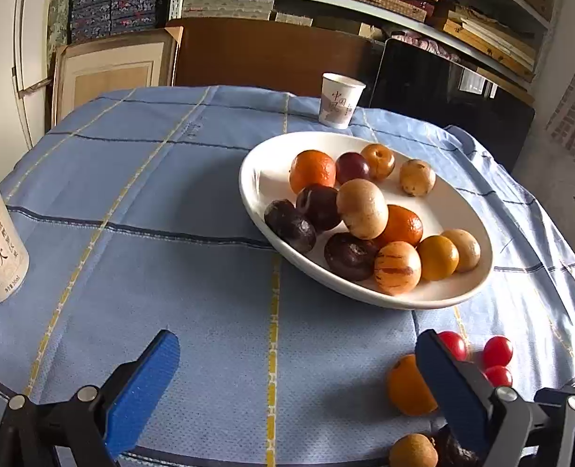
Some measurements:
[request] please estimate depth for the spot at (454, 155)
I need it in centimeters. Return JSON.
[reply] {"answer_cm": 50.5}
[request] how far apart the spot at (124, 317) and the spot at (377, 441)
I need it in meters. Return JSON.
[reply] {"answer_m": 0.178}
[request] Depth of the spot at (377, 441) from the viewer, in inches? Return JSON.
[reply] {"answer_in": 5.2}
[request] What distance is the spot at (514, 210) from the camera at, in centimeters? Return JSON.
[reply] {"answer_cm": 38.8}
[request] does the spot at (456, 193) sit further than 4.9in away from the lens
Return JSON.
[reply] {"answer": true}
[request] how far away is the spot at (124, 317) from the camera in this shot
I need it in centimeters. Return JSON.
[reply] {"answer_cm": 16.4}
